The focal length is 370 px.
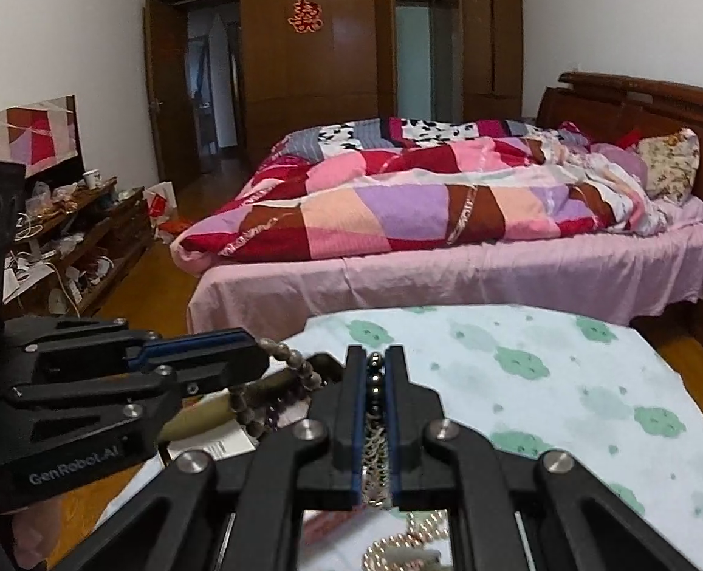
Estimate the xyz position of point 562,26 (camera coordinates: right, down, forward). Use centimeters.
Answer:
(168.8, -206.9, 209.1)

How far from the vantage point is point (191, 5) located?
9.660ft

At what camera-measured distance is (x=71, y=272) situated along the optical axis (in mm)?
1433

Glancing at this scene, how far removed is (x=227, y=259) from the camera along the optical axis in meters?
0.97

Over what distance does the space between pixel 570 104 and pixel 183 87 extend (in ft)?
12.13

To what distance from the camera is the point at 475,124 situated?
2.12m

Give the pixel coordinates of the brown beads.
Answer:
(291, 365)

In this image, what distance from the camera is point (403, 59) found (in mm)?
3445

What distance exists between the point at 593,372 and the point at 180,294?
183.8 cm

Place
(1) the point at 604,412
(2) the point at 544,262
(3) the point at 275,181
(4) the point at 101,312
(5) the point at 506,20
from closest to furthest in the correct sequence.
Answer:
(1) the point at 604,412 → (2) the point at 544,262 → (3) the point at 275,181 → (4) the point at 101,312 → (5) the point at 506,20

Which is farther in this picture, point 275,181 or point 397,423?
point 275,181

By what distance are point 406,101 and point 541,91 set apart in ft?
4.97

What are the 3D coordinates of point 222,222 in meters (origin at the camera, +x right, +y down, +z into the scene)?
(-0.370, -0.176, 1.011)

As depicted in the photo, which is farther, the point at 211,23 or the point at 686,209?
the point at 211,23

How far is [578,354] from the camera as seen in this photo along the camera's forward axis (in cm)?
38.7

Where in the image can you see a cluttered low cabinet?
(78,237)

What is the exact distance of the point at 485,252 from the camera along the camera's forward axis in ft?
3.19

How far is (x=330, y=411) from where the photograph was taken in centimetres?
9.2

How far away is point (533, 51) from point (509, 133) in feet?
4.85
